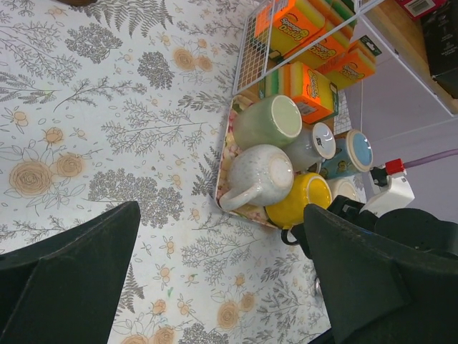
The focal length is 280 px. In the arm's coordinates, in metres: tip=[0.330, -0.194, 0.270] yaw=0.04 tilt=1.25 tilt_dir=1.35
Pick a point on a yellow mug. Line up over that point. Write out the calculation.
Yellow mug: at (310, 189)
Where the gripper would land: (96, 234)
Offset right in the picture: about 0.290 m
Offset up in the picture: about 0.080 m
Picture right, in the arm's axes = (cos(yaw), sin(yaw)) = (cos(0.04), sin(0.04)) = (0.999, 0.040)
Picture up, in the arm's axes = (-sin(yaw), cos(yaw)) = (-0.040, 0.999)
Move = offset right * picture right + offset up * picture up = 0.290 * (0.999, 0.040) + 0.080 * (-0.040, 0.999) = (0.287, 0.092) m
Target = tip + move = (0.330, -0.194) + (0.287, 0.092) = (0.617, -0.102) m
Distance to move = sqrt(0.287^2 + 0.092^2) = 0.301 m
Already lined up (within 0.02 m)? 0.301 >= 0.02, so no
